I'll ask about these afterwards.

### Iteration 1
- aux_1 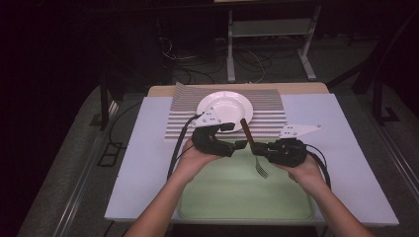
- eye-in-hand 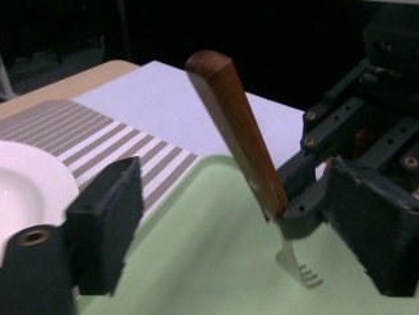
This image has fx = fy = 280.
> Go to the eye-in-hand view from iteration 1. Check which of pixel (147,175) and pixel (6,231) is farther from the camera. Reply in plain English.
Pixel (147,175), it's more distant.
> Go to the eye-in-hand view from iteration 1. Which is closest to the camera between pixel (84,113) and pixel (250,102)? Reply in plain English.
Pixel (84,113) is closer.

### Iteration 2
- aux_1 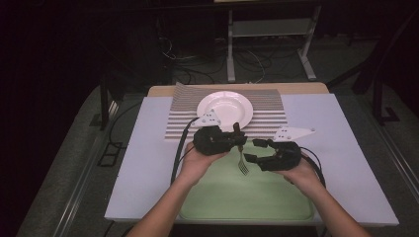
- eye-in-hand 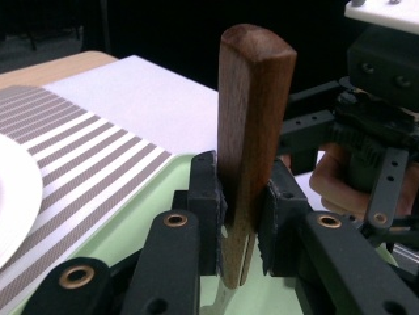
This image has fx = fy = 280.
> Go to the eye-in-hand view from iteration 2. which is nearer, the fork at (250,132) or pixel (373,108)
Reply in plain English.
The fork at (250,132) is closest.
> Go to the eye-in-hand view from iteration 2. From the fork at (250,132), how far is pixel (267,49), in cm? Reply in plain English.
Around 2.0 cm.
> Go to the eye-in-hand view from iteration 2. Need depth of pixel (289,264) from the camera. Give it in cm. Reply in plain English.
Somewhere near 8.3 cm.
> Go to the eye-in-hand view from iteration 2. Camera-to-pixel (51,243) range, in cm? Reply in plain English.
I'd say 23.4 cm.
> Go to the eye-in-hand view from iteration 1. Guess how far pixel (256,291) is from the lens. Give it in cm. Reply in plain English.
About 23.7 cm from the camera.
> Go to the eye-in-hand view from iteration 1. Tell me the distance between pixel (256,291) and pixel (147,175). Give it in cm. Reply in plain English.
They're about 16.9 cm apart.
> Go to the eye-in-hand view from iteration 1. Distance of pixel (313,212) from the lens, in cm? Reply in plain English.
It's 14.4 cm away.
